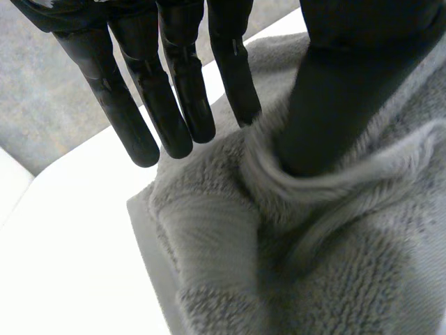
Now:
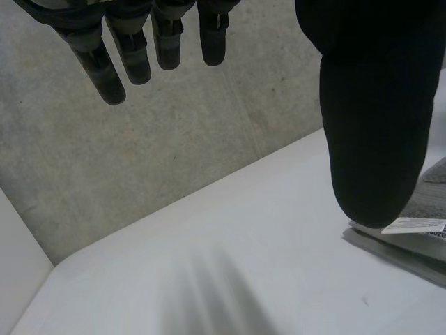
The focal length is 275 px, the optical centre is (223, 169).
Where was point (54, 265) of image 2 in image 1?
[34, 176]
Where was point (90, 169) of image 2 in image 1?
[44, 73]
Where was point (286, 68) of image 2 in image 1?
out of view
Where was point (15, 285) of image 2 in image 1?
out of view
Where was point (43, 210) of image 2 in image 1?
[6, 122]
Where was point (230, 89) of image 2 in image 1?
out of view
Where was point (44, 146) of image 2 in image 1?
out of view
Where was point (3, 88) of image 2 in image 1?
out of view
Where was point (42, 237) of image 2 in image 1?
[15, 150]
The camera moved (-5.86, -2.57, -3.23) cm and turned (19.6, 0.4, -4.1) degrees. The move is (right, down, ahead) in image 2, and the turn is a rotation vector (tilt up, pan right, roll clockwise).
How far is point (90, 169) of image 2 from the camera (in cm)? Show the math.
In image 1: (44, 73)
Lens distortion: small
Corrected for the turn = (44, 73) rotated by (-19.6, -0.4, 4.1) degrees = (56, 159)
Disparity in x = 56 − 90 = -34 px
Pixels from centre = 56 − 223 = -167 px
Depth = (focal length × move right − pixels from centre × move ahead) / disparity = (275 × (-5.86) − (-167) × (-3.23)) / (-34) = (-1611.5 − 539.41) / (-34) = -2150.91 / (-34) = 63.3 cm
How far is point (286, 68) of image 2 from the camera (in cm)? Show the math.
In image 1: out of view, so can't triangulate
Estimated depth ≈ 71.8 cm
